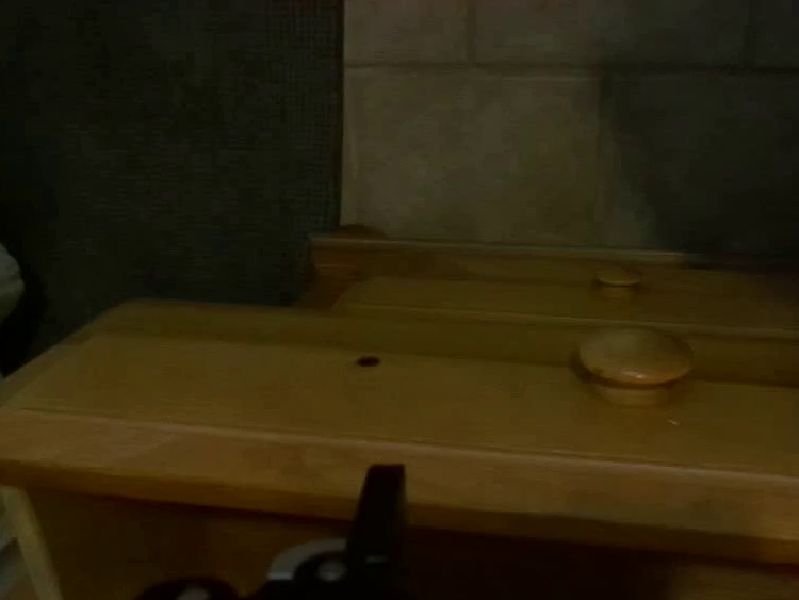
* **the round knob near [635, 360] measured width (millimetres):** 39
